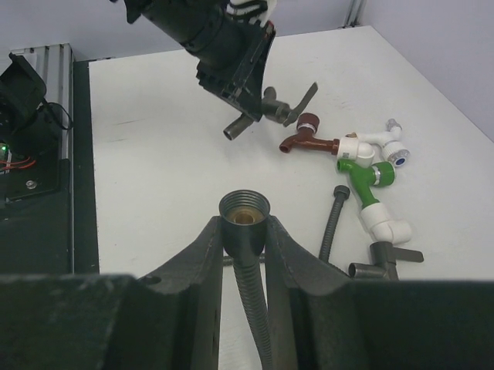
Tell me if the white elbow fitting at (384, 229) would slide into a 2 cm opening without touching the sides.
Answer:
No
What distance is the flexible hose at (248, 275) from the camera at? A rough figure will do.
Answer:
14 cm
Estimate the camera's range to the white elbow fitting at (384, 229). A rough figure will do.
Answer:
41 cm
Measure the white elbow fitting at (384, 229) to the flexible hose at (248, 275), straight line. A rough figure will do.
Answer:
32 cm
